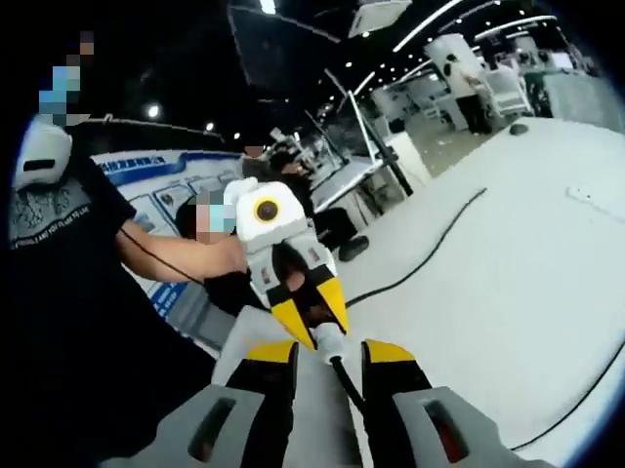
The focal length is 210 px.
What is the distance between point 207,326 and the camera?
1.277 metres

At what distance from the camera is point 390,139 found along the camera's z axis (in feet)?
5.598

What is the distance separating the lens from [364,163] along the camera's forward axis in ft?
2.213

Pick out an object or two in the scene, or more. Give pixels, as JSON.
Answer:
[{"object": "cable", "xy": [345, 379]}]

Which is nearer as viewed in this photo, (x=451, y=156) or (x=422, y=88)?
(x=451, y=156)

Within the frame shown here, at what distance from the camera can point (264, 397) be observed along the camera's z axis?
0.175 ft

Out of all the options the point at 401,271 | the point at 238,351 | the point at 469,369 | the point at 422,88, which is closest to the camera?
the point at 469,369

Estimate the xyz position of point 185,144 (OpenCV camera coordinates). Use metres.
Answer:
(-2.039, -1.448, 2.332)

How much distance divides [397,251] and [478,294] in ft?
0.775

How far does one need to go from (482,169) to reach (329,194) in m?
0.516

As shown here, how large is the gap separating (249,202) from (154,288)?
1.428 m

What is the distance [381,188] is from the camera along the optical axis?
2.765 meters

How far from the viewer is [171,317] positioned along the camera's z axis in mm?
1048

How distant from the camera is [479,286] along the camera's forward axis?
24.6 centimetres

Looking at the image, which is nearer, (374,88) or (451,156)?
(451,156)

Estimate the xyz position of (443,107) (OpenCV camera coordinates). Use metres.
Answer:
(2.313, -2.547, 2.793)

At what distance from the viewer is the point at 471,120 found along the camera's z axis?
229.9 centimetres

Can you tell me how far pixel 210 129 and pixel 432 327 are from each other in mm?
4258
